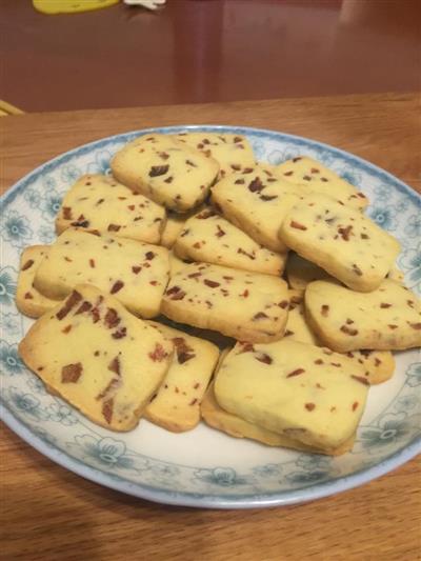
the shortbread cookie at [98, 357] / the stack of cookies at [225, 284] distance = 6.3cm
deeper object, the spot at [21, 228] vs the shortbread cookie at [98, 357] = the spot at [21, 228]
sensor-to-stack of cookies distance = 34.6cm
